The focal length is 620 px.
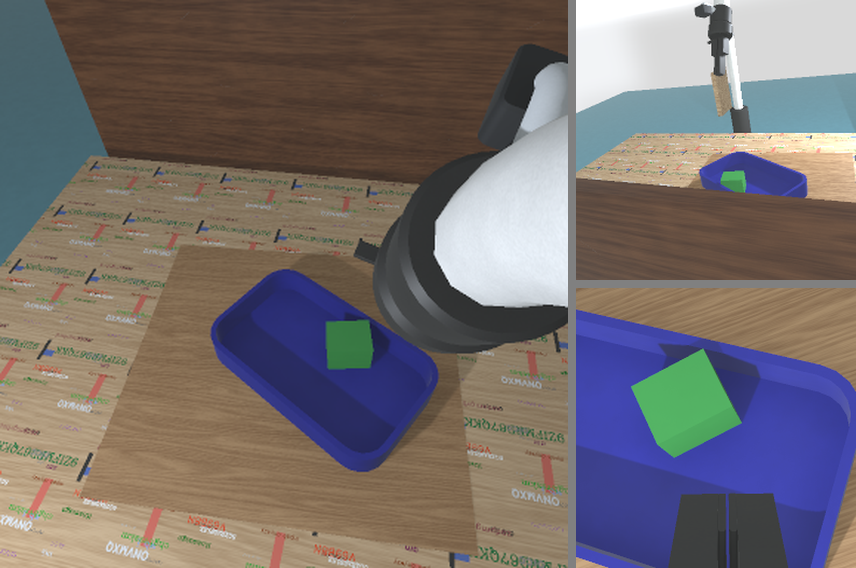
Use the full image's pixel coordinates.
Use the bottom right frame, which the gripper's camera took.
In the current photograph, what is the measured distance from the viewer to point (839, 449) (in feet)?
1.516

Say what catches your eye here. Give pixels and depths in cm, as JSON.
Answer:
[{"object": "tray", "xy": [603, 459], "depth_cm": 49.5}, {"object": "block", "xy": [686, 404], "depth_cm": 44.2}]

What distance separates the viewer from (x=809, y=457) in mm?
465

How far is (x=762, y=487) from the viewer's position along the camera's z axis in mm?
466

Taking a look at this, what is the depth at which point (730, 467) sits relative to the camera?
1.556 feet
